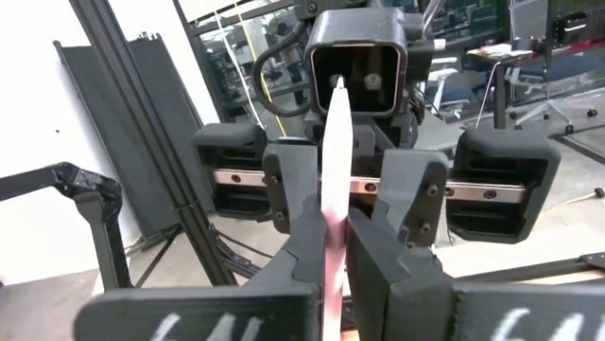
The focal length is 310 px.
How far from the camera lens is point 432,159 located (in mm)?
141

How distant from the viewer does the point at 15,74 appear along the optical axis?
2.243 metres

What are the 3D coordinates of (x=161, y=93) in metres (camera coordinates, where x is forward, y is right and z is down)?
(2.964, -1.430, -0.745)

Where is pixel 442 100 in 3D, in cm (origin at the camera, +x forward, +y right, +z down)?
(285.5, 125.7, -64.5)

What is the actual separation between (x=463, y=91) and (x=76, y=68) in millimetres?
3370

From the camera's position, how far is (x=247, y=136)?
0.163 m

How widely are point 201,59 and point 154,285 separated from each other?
230.0 centimetres

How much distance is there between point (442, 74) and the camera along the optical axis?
2702mm

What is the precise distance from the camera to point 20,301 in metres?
2.695

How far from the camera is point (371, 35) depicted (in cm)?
13.9

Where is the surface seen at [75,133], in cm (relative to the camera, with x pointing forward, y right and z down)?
(258.6, -198.8, -31.5)

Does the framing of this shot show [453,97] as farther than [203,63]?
No

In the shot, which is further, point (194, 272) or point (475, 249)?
point (194, 272)

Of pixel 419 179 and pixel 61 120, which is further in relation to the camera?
pixel 61 120

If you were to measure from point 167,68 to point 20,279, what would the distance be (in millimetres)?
2509

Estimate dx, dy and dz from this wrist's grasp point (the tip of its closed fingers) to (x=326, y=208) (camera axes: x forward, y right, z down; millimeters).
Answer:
(-9, -5, -6)

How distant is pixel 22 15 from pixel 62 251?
2009mm

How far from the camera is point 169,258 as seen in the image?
2.661 m

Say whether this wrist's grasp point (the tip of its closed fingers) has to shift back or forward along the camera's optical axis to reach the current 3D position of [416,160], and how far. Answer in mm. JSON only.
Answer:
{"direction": "forward", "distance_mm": 32}

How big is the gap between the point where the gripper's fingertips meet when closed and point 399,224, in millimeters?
29

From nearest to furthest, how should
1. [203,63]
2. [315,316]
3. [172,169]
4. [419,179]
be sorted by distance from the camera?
[315,316]
[419,179]
[172,169]
[203,63]

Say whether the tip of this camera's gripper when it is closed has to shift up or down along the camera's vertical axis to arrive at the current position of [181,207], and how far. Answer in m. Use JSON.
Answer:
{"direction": "down", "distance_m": 0.045}

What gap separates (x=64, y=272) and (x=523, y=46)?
4.278 metres

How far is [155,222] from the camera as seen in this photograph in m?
2.924

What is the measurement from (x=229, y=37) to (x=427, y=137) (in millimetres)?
2896

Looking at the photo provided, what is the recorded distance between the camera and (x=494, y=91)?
232.6 cm

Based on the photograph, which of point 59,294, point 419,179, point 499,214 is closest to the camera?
point 419,179
